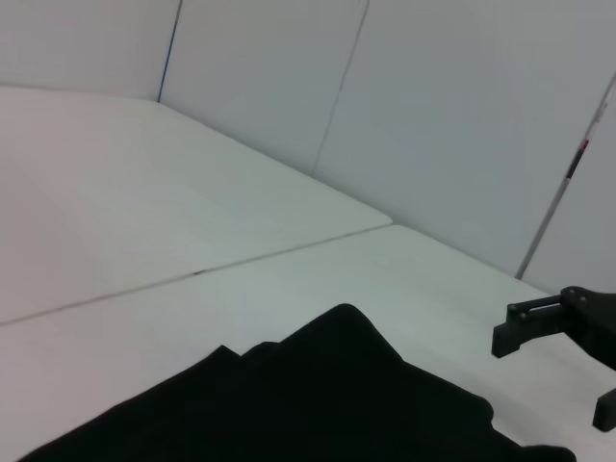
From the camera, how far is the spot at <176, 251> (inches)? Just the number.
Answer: 23.0
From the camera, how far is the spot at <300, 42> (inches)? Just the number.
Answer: 40.2
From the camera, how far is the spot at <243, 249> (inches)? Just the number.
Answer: 25.3
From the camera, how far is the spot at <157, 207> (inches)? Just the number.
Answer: 26.6
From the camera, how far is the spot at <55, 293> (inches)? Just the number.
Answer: 17.7
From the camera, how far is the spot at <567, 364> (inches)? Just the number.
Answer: 25.0
